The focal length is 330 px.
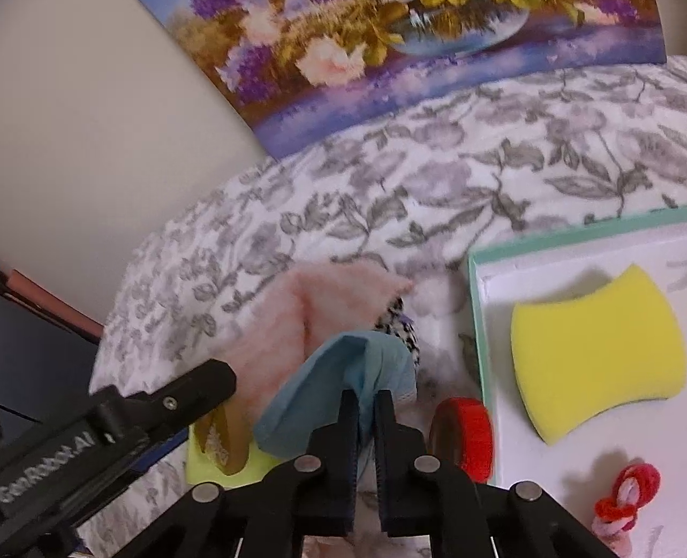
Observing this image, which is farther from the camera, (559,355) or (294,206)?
(294,206)

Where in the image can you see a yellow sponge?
[597,348]

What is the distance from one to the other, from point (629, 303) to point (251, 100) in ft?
1.506

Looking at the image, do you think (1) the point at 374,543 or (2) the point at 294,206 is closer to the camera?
(1) the point at 374,543

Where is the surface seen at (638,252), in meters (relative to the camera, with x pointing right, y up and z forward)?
(0.194, 0.024, 0.153)

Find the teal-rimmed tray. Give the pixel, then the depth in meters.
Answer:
(480, 305), 0.183 meters

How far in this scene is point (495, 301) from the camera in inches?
7.73

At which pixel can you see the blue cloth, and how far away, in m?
(340, 380), 0.116 m

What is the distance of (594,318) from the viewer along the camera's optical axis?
0.429 ft

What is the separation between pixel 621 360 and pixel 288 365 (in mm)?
180

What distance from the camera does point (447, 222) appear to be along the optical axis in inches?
9.77

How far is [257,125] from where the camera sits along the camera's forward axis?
0.420 m

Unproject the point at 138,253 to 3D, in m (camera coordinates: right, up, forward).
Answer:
(-0.477, 0.070, 0.662)

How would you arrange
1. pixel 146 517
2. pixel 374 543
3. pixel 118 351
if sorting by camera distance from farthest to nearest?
pixel 118 351 → pixel 146 517 → pixel 374 543

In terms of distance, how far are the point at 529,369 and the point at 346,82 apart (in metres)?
0.372

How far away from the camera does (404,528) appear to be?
0.058 m

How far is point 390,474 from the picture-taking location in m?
0.070

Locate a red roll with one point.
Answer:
[466,439]

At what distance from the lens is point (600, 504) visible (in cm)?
9.4

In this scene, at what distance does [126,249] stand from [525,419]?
93.5 centimetres

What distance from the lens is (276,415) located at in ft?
0.378
